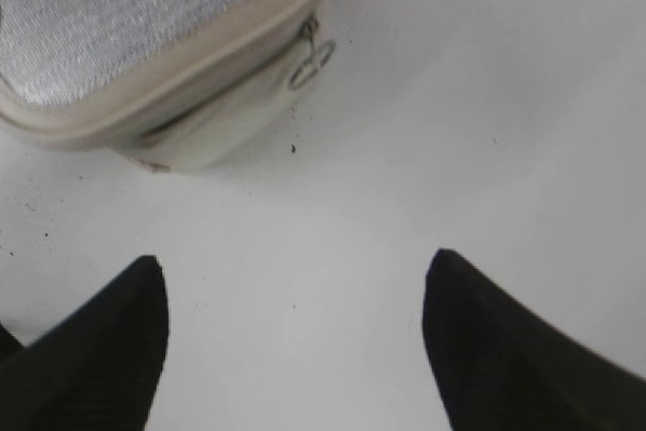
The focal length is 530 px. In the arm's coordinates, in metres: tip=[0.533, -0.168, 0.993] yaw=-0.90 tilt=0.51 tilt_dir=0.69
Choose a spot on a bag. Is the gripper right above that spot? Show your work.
Bag: at (157, 54)
Going straight down, the gripper lands at: (295, 255)
Error right in the image ≈ -0.051 m
Error up in the image ≈ 0.082 m
Image right, in the arm's axes = (cos(yaw), sin(yaw)) = (cos(-0.90), sin(-0.90)) = (0.622, -0.783)
Image up, in the arm's axes = (-sin(yaw), cos(yaw)) = (0.783, 0.622)
Move = error right × image right + error up × image up = -0.051 × (0.622, -0.783) + 0.082 × (0.783, 0.622) = (0.032, 0.091) m
Goal = tip + move = (0.533, -0.168) + (0.032, 0.091) = (0.565, -0.077) m
Length of the move = √(0.032² + 0.091²) = 0.096 m
Lined up (within 0.02 m)? 0.096 ≥ 0.02, so no
